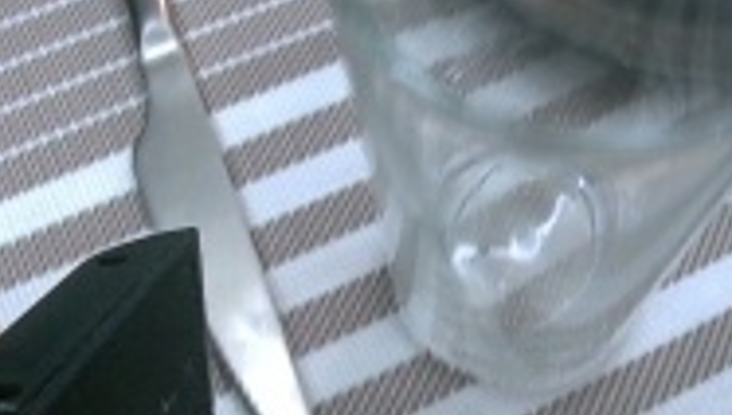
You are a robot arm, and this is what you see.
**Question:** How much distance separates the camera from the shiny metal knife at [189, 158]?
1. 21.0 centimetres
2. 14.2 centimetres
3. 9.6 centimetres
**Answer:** 1.

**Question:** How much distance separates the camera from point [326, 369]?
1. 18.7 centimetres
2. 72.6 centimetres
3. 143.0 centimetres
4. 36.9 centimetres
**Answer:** 1.

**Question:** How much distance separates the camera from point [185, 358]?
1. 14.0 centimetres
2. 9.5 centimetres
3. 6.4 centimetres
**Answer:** 2.

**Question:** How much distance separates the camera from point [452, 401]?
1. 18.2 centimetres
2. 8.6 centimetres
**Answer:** 1.

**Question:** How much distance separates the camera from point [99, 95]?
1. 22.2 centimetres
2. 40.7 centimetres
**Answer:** 1.

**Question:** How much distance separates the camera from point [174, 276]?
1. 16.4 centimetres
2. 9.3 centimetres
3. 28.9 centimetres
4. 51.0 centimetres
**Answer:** 2.

